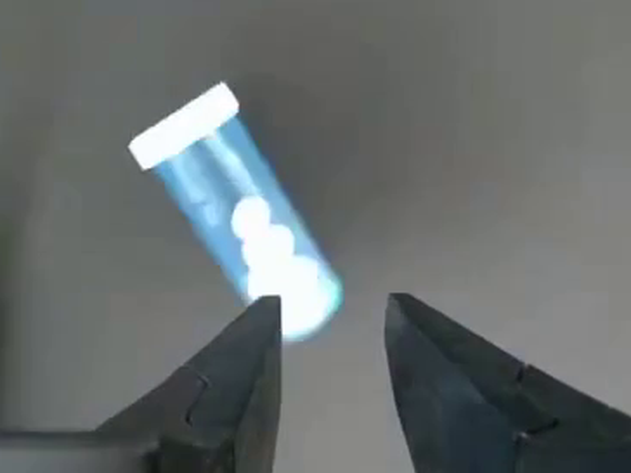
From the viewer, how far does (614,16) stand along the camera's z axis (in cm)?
14.9

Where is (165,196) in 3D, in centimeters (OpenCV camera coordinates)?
(-4.5, -1.2, 16.3)

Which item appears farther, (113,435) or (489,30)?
(489,30)

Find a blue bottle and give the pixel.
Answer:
(238, 215)

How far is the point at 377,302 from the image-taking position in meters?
0.174

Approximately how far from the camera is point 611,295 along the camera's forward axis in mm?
173

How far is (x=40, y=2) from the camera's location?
0.477ft

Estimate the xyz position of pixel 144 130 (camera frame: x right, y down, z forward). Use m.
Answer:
(-0.049, -0.030, 0.157)

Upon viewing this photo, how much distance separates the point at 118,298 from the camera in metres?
0.172

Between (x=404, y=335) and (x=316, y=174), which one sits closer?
(x=404, y=335)

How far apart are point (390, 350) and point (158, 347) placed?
0.324ft

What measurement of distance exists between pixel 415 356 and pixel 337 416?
10.5cm

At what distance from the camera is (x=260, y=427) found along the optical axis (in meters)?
0.075

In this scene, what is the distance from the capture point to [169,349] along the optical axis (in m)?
0.177

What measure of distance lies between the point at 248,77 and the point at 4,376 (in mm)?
128

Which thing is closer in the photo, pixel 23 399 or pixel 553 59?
pixel 553 59

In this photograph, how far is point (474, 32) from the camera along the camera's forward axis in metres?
0.149

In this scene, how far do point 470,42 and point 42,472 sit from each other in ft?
0.478
